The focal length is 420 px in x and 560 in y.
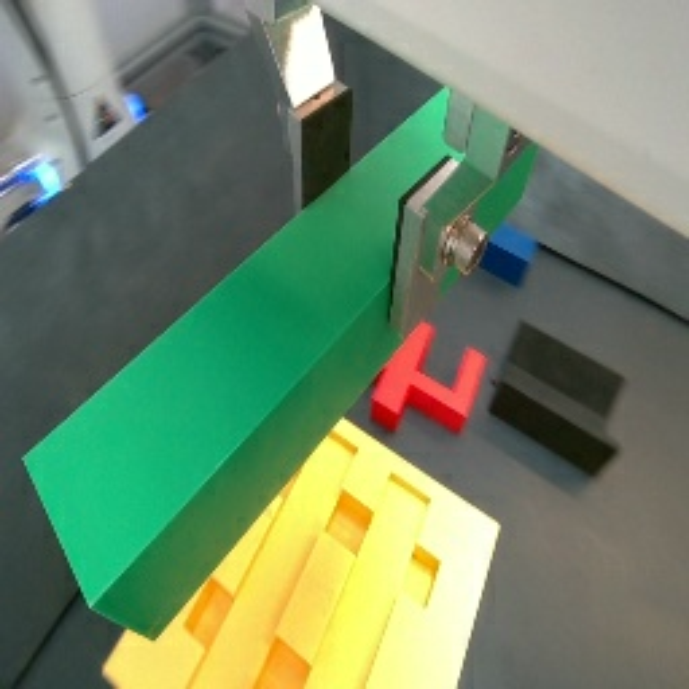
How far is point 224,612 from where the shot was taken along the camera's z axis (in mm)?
348

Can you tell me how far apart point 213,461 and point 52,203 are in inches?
14.25

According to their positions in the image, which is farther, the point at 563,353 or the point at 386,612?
the point at 563,353

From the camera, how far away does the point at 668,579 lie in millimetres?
394

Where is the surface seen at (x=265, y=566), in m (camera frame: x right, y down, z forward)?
(-0.060, 0.138, 0.352)

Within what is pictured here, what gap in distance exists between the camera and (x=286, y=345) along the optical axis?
0.14 metres

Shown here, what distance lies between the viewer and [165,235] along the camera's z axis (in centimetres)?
44.4

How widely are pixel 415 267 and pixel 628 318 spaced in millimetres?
536

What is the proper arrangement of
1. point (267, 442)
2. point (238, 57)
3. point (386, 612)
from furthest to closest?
point (238, 57) → point (386, 612) → point (267, 442)

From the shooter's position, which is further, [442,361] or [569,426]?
[442,361]

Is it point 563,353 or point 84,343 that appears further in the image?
point 563,353

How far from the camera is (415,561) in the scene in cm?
36.9

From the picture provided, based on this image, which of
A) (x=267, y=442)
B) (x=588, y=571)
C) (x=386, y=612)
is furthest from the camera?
(x=588, y=571)

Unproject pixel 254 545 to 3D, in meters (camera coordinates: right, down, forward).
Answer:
(-0.068, 0.123, 0.350)

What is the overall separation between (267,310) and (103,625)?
1.141 feet

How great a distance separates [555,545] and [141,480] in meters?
0.41

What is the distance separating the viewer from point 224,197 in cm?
49.2

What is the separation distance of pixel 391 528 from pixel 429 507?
0.118ft

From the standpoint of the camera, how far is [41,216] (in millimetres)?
371

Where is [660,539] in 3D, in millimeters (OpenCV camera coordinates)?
(319, 142, 411)

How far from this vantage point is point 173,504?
0.11 meters

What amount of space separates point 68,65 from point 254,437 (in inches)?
19.80

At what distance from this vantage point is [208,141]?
481 mm
